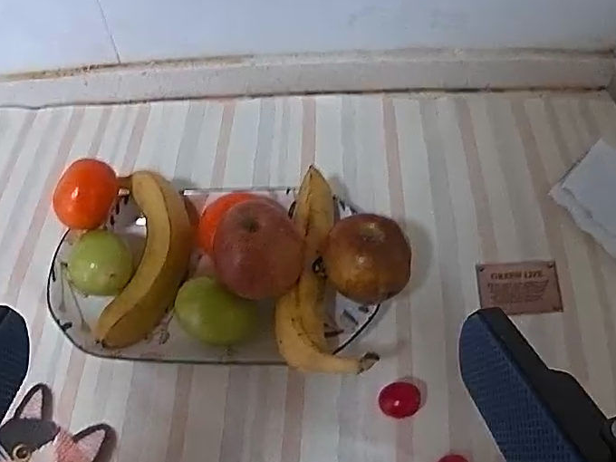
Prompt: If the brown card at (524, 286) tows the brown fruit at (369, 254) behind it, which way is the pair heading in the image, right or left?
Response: right

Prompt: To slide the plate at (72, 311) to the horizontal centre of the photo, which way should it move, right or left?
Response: right

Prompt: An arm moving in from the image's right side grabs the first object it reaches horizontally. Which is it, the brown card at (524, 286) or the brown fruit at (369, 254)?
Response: the brown card

